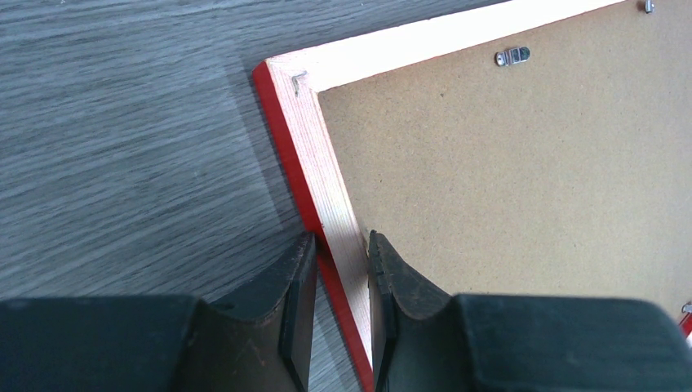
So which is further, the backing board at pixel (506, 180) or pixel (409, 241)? backing board at pixel (506, 180)
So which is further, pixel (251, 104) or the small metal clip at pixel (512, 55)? small metal clip at pixel (512, 55)
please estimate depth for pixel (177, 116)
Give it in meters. 0.123
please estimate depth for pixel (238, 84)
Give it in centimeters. 13.2
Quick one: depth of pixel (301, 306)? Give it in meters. 0.099
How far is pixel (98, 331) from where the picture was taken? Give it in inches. 1.3
